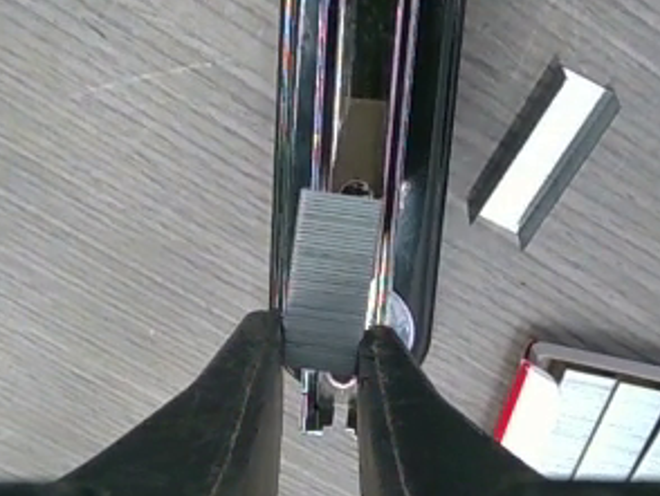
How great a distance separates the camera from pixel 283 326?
0.137 meters

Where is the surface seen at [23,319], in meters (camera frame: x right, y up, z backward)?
(-0.073, -0.017, -0.211)

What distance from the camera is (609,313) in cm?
19.6

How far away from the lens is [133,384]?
21.8 cm

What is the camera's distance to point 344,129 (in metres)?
0.143

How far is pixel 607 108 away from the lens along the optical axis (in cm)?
17.1

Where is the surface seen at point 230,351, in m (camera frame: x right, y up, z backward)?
(-0.014, -0.015, -0.125)

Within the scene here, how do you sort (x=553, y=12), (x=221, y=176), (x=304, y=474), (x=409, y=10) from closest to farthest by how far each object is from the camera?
(x=409, y=10), (x=553, y=12), (x=221, y=176), (x=304, y=474)

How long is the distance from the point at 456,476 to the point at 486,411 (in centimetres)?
13.5

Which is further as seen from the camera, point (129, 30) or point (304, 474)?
point (304, 474)

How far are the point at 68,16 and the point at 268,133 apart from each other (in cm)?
4.5

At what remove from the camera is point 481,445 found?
0.091 m

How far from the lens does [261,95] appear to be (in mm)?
177

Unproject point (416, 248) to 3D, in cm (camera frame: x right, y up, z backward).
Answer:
(1.5, 0.0, -15.5)

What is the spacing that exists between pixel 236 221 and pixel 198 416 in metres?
0.097

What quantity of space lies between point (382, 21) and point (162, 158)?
68 mm

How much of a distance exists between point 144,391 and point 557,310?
102 millimetres

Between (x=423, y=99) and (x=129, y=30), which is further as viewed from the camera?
(x=129, y=30)

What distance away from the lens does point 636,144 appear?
17.6 centimetres

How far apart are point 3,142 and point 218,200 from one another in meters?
0.048

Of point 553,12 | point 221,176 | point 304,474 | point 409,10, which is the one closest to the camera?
point 409,10

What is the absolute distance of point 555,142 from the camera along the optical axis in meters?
0.175

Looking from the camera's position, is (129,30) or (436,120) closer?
(436,120)
